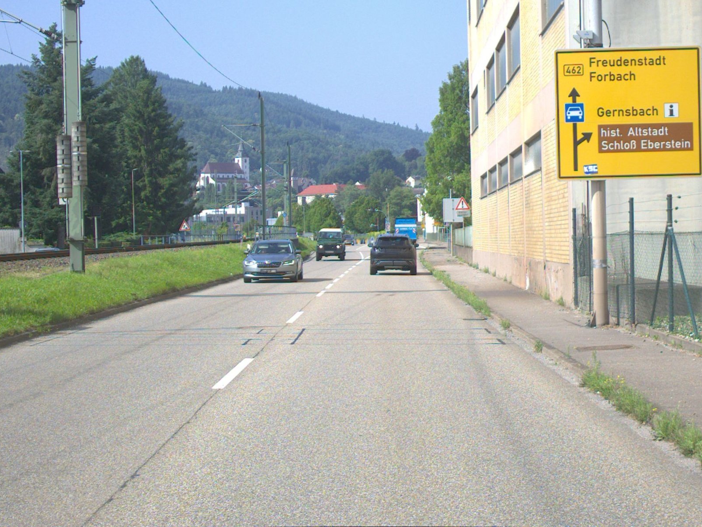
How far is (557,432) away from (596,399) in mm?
2526

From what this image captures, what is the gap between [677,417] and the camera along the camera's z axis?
1220 centimetres

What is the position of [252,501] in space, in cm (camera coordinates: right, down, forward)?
(-59, 141, 902)

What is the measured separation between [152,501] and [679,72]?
15.8 metres

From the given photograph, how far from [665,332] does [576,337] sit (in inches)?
74.3

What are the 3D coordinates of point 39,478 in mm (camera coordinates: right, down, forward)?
(-2054, 1403, 9951)

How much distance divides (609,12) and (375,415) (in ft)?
54.2

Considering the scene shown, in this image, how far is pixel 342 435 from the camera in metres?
12.0

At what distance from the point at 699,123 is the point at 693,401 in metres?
10.4

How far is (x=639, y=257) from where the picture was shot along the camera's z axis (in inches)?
1106

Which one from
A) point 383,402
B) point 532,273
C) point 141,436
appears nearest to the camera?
point 141,436

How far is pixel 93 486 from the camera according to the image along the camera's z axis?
9562 mm

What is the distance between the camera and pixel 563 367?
1792 centimetres

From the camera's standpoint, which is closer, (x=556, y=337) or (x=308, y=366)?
(x=308, y=366)

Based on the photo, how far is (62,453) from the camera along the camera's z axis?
11013mm

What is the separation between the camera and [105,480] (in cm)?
975

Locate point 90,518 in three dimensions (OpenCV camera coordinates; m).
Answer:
(-1.45, 1.41, 8.43)

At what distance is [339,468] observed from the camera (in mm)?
10259

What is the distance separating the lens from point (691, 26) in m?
28.0

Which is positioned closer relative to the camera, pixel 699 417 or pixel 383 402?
pixel 699 417

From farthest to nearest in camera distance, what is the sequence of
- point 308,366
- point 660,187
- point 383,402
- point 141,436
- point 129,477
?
point 660,187 > point 308,366 > point 383,402 > point 141,436 > point 129,477

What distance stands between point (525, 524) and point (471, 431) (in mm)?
3954

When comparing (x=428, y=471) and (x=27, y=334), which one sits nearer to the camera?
(x=428, y=471)
